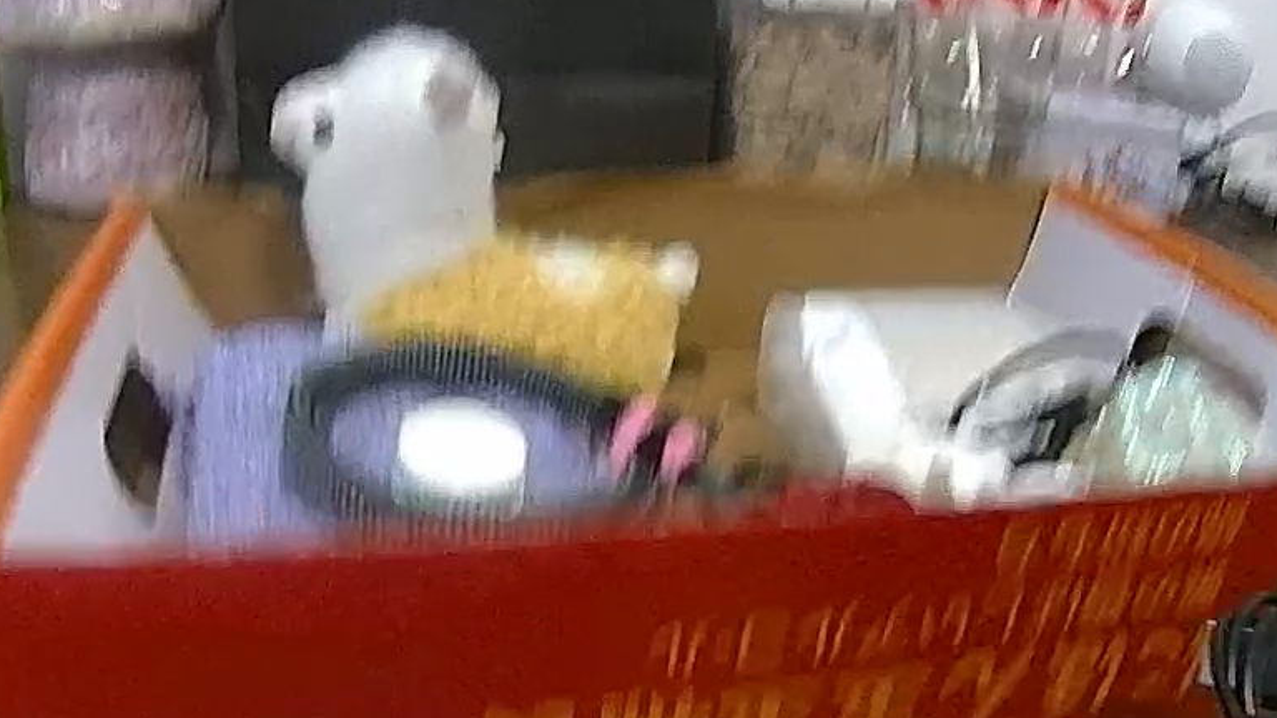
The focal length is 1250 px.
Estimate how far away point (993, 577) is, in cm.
21.8
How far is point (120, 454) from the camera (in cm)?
27.5
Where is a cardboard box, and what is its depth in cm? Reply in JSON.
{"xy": [165, 700], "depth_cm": 19.8}
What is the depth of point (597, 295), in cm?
36.1
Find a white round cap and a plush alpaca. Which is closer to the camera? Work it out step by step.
White round cap: pixel (469, 452), depth ≈ 27.2 cm
Plush alpaca: pixel (396, 137), depth ≈ 32.8 cm
Depths: 27.2 < 32.8
Answer: white round cap
